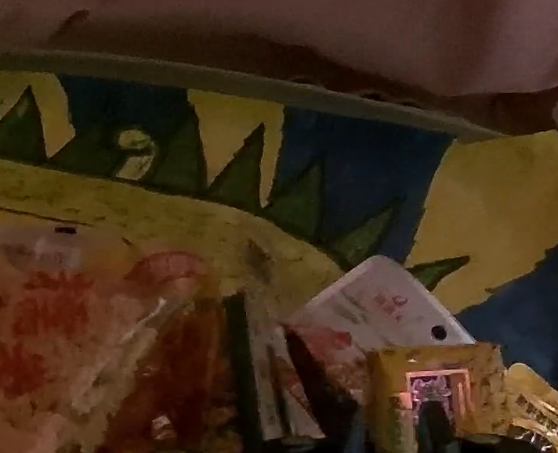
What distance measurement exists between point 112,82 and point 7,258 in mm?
161

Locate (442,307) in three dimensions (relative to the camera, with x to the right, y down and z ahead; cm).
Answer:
(7.7, 3.9, 26.8)

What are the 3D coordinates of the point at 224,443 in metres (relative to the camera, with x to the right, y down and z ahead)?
(-0.021, 0.076, 0.198)

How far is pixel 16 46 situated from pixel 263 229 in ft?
0.604

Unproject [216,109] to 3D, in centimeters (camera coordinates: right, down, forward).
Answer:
(-3.6, -6.5, 32.0)

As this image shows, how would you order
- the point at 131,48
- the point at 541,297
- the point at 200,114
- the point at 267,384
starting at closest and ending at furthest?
the point at 267,384 → the point at 541,297 → the point at 200,114 → the point at 131,48

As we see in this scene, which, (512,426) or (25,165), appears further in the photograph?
(25,165)

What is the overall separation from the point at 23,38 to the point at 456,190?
0.946ft

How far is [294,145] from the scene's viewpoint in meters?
0.321

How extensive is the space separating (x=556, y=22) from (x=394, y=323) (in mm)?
242

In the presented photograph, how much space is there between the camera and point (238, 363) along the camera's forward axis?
0.215m

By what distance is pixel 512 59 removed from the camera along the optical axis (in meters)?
0.370

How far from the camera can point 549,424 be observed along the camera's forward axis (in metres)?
0.222

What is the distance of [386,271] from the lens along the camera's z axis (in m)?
0.279

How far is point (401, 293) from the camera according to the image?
271 mm

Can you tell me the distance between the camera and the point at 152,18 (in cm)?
37.4

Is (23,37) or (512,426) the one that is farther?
(23,37)

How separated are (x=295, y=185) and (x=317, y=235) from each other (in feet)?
0.111

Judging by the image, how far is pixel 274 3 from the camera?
37.6 centimetres

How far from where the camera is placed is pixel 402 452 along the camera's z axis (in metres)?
0.196

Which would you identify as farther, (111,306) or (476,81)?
(476,81)

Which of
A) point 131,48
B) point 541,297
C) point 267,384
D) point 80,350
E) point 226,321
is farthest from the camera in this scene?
point 131,48

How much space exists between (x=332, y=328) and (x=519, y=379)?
0.087 meters
